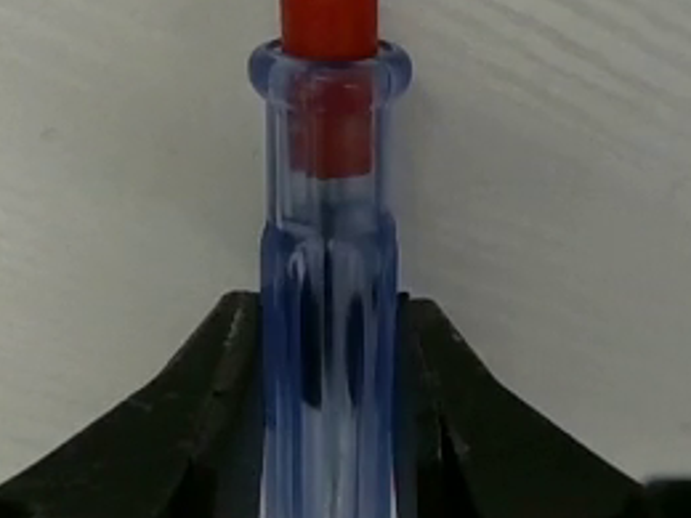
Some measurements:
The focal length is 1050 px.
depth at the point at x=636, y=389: 17.7 centimeters
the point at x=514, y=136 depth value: 15.7 centimeters
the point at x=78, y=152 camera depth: 15.0 centimeters
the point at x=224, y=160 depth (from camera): 15.3 centimeters
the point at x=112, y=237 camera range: 15.5 centimeters
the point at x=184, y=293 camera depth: 16.0 centimeters
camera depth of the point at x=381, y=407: 15.7 centimeters
